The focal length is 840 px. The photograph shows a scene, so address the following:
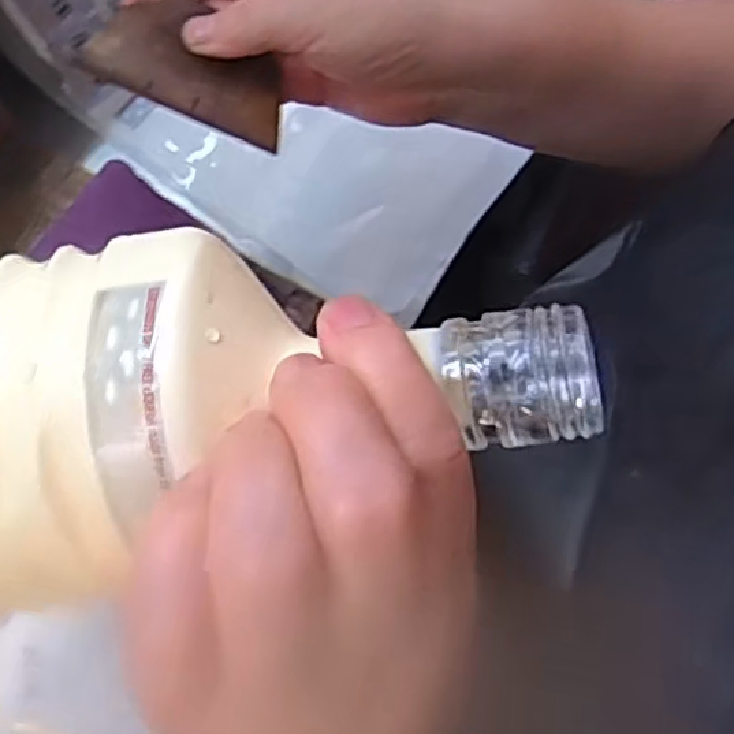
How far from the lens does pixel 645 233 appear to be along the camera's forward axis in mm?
330

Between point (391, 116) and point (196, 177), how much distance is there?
168mm

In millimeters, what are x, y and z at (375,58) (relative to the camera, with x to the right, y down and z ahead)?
(2, -123, 322)

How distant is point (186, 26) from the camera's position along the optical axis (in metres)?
0.34

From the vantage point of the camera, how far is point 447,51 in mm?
328

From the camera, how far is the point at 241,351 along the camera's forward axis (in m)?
0.19

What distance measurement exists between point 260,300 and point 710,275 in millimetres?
162

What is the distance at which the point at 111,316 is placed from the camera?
192mm

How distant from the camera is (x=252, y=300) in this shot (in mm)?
204

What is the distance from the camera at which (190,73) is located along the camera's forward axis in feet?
1.10

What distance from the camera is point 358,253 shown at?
0.49 m

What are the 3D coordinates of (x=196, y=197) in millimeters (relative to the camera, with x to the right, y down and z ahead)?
(-105, -104, 490)

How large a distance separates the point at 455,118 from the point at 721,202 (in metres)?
0.11

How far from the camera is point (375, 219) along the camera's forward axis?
483 millimetres

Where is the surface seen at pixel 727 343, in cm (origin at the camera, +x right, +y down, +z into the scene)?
(10.6, -0.9, 27.0)
